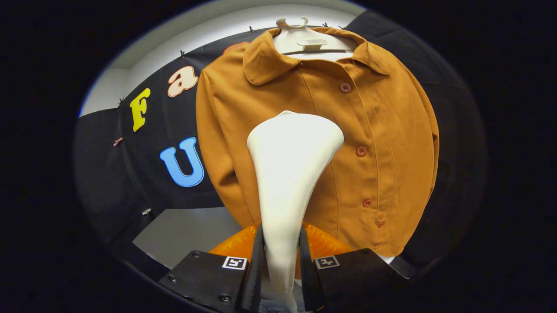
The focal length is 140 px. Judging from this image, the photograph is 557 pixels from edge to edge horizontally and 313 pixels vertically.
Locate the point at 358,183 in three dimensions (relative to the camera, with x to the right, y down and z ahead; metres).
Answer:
(0.121, 0.039, 0.201)

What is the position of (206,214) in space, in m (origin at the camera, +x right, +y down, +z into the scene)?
(-0.244, 0.193, 0.387)

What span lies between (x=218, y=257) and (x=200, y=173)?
2.734 feet

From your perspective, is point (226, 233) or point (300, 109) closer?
point (300, 109)

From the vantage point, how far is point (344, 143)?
0.621 ft

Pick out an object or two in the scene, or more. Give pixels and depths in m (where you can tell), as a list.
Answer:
- white plastic garment steamer [289, 174]: 0.122 m
- ochre-brown button-front jacket [349, 168]: 0.197 m
- pale plastic hanger [300, 39]

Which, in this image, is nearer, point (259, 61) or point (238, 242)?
point (238, 242)

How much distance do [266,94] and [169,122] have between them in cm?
84.8

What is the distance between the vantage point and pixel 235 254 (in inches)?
3.00

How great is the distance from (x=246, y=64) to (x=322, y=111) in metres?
0.142

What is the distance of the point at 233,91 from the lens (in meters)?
0.178

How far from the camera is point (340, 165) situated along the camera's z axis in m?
0.197

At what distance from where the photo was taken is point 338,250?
0.078 m

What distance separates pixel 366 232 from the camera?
213mm

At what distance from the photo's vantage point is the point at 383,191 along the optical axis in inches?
7.80

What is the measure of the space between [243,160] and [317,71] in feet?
0.598

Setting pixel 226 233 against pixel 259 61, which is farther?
pixel 226 233

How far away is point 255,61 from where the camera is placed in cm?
15.4
